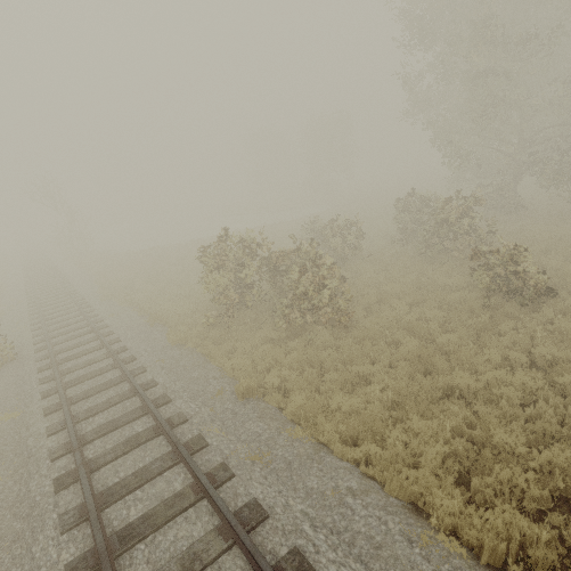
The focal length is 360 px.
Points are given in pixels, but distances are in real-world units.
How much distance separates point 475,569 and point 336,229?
14.6 m

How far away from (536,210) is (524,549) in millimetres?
21596

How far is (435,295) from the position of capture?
12701 millimetres

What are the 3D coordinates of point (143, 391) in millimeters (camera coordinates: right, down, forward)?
(-3419, 2525, 8944)

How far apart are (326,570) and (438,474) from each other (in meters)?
2.79

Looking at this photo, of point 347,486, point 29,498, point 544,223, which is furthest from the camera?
point 544,223

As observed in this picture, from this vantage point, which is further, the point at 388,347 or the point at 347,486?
the point at 388,347

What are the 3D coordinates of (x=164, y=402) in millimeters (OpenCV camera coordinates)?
(-2800, 2704, 8649)

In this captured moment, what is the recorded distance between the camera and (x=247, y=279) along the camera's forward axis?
41.7 feet

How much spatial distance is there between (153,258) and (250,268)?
19.1m

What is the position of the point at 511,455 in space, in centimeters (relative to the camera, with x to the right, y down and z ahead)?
(374, 279, 614)

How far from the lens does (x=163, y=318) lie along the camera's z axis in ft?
49.2

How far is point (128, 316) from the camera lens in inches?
625

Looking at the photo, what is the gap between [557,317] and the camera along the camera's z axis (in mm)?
9995

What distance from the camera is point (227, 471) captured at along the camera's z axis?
634 cm

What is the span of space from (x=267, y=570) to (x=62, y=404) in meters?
6.93

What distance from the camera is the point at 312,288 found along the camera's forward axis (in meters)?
11.2

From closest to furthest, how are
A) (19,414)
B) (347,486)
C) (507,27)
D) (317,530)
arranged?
(317,530) < (347,486) < (19,414) < (507,27)

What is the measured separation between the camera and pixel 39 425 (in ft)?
28.8

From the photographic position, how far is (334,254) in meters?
19.2

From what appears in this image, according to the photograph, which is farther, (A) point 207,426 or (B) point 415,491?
(A) point 207,426

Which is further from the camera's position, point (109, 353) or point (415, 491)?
point (109, 353)
